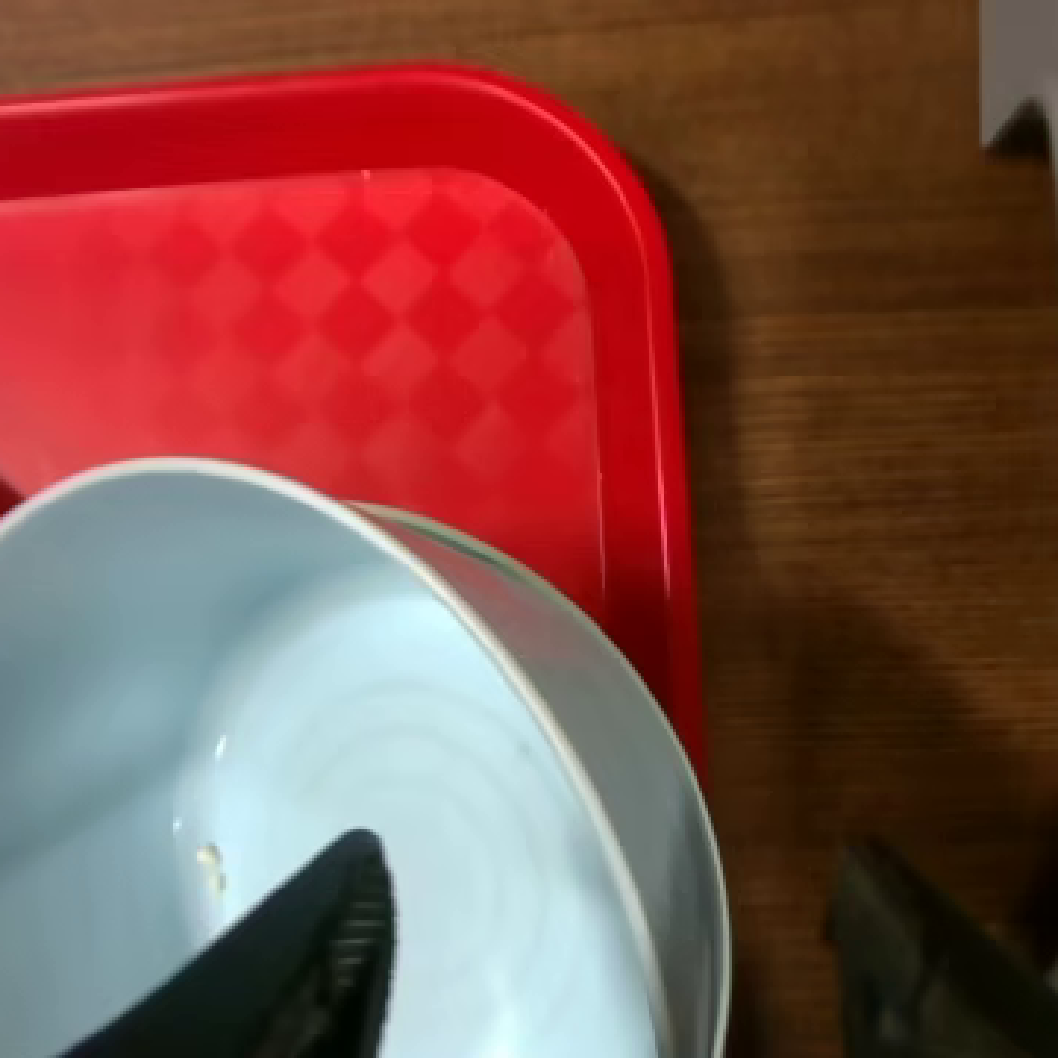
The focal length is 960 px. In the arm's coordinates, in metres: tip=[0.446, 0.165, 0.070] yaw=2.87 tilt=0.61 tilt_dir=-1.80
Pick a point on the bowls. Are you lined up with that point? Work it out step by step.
Bowls: pixel (183, 733)
Where the gripper would land if lowered straight down: (611, 860)
Gap right in the picture ≈ -0.077 m
Gap up in the picture ≈ 0.012 m
Picture right, in the arm's axes = (cos(yaw), sin(yaw)) = (cos(2.87), sin(2.87)) = (-0.963, 0.268)
Picture up, in the arm's axes = (-sin(yaw), cos(yaw)) = (-0.268, -0.963)
Move = gap right × picture right + gap up × picture up = -0.077 × (-0.963, 0.268) + 0.012 × (-0.268, -0.963) = (0.071, -0.032) m
Goal = tip + move = (0.446, 0.165) + (0.071, -0.032) = (0.517, 0.133) m
Length of the move = √(0.071² + (-0.032)²) = 0.078 m
Lined up (within 0.02 m)? 0.078 ≥ 0.02, so no
